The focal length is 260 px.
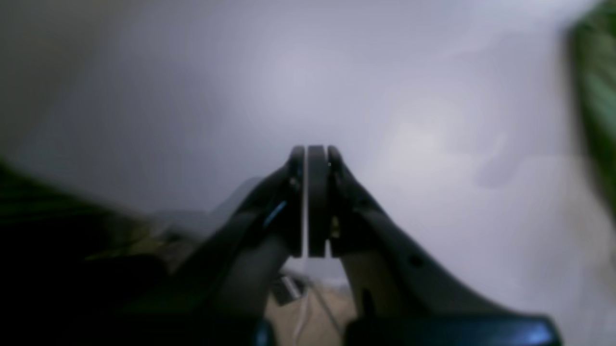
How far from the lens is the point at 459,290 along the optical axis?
55 mm

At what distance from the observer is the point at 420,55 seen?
0.586 feet

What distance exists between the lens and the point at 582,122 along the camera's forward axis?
0.574 feet

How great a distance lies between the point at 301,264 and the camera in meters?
0.181

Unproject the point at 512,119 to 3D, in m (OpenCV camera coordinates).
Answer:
(0.135, -0.038, 0.176)

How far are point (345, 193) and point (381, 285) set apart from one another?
31 mm

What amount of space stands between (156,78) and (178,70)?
0.055ft

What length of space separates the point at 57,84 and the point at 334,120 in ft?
0.667

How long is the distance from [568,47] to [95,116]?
33.7cm

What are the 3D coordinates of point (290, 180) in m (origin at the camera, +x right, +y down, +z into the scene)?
(-0.008, 0.002, 0.093)

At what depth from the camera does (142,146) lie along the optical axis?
0.188 metres

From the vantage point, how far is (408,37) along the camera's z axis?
17.9cm

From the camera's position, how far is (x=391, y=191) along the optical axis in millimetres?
180

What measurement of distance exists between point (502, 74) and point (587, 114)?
2.53 inches

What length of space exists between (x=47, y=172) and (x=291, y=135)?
0.183m

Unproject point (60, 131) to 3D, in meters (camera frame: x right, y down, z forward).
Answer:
(-0.185, -0.032, 0.189)

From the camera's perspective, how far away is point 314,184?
3.84 inches

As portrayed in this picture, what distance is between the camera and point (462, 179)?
0.177 metres
